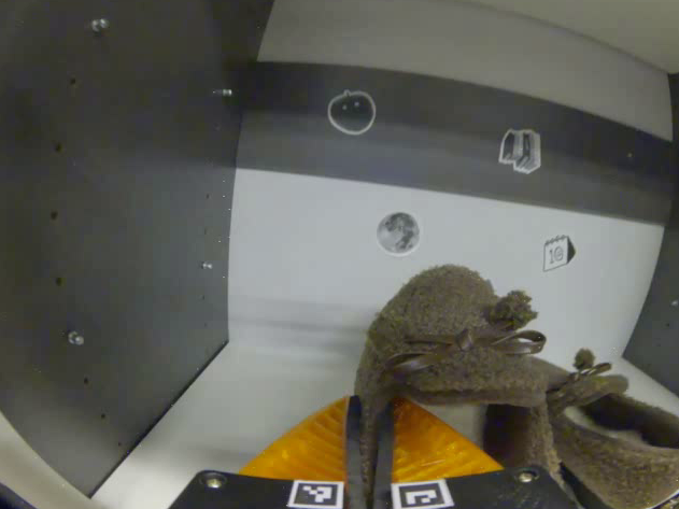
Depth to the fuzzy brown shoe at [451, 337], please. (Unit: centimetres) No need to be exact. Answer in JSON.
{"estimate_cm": 14}

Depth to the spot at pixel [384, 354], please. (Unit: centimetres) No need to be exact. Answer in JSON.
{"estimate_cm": 14}

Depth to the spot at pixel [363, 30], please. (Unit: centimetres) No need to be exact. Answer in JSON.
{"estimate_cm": 27}

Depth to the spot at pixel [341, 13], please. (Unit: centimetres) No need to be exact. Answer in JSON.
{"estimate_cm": 27}

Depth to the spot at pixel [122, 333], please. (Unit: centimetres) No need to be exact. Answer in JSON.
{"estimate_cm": 17}

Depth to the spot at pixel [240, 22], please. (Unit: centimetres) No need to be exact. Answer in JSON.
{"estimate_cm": 22}

